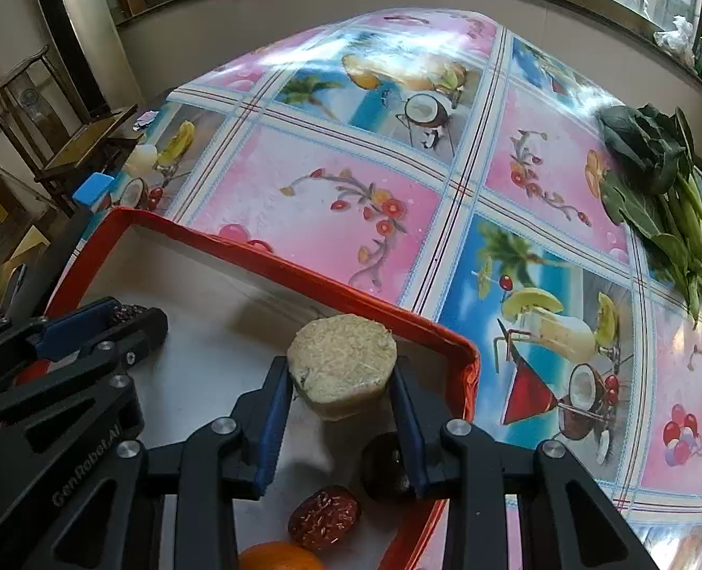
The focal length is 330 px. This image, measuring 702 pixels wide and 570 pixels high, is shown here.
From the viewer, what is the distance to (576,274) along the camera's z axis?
0.515 ft

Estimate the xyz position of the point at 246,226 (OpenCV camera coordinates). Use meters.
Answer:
(-0.056, -0.031, 0.165)

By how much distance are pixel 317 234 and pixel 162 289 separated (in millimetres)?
86

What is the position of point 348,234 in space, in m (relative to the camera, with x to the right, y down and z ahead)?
(-0.001, -0.026, 0.163)

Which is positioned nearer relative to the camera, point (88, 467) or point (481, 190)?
point (88, 467)

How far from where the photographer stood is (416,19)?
0.771ft

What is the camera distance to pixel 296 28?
0.88 metres

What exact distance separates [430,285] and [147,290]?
0.477 ft

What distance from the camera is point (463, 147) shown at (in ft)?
0.59

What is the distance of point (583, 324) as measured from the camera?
0.14 meters

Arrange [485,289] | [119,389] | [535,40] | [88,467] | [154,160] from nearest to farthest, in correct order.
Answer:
[88,467] → [119,389] → [485,289] → [154,160] → [535,40]

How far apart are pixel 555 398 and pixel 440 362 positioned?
64 mm

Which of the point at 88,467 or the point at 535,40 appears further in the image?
the point at 535,40

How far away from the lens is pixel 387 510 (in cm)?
10.4

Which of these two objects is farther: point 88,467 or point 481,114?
point 481,114

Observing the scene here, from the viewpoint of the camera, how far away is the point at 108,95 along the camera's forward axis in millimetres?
1004

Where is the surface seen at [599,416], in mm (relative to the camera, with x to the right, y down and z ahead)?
(123, 64, 116)

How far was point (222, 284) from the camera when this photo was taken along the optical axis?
14.8 centimetres

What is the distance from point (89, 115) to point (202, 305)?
164.7 centimetres

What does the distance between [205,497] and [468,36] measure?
357 mm

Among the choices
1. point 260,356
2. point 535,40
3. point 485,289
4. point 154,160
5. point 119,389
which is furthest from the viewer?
point 535,40

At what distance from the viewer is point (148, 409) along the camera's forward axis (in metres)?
0.12
